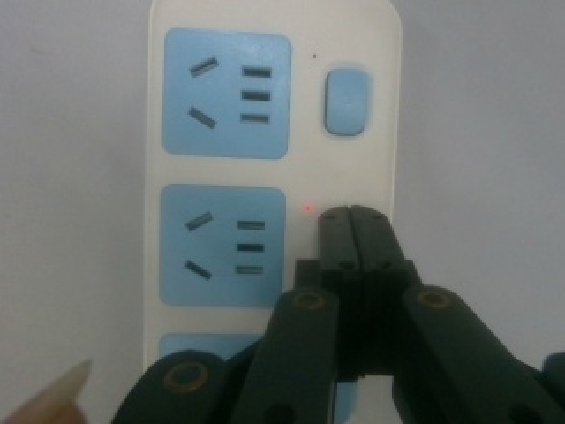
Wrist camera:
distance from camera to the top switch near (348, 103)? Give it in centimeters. 10.5 centimeters.
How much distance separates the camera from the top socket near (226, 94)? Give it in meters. Its depth is about 0.106 meters.
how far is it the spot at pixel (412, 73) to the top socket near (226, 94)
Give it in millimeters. It comes to 70 millimeters.
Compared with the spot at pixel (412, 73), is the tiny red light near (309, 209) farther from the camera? no
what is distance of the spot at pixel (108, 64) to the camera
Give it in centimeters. Maybe 13.5 centimeters.
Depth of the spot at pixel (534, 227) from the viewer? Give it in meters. Its depth is about 0.138 meters.
